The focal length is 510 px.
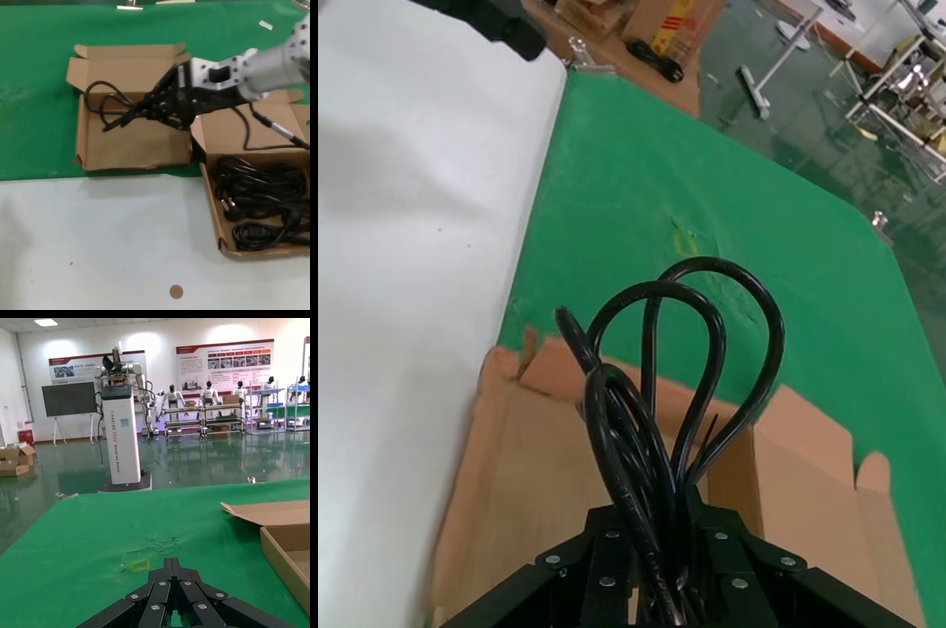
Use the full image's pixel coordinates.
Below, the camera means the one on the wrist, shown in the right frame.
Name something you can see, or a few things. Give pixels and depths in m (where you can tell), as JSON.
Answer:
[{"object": "empty box", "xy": [511, 484], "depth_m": 0.331}, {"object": "cable", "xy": [663, 367]}]

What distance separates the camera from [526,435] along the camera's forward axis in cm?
35.4

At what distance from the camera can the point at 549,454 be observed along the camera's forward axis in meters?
0.355

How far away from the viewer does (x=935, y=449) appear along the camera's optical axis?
599 mm

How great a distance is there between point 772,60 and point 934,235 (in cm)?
173.8

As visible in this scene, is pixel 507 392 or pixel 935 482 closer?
pixel 507 392

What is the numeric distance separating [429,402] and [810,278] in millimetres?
507

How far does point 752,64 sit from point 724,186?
341.1cm

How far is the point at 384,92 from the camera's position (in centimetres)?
48.6

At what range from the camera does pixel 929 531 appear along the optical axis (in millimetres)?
515

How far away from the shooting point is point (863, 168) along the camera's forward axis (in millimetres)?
3495

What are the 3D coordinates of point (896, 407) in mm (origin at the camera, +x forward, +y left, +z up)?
(609, -315, -111)

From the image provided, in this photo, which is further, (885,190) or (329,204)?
(885,190)

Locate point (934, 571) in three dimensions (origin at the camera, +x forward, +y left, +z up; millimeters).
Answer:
(486, -289, -245)

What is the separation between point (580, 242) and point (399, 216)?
0.528ft

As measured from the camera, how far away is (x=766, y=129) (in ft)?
10.173

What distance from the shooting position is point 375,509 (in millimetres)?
292

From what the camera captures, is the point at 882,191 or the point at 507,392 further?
the point at 882,191
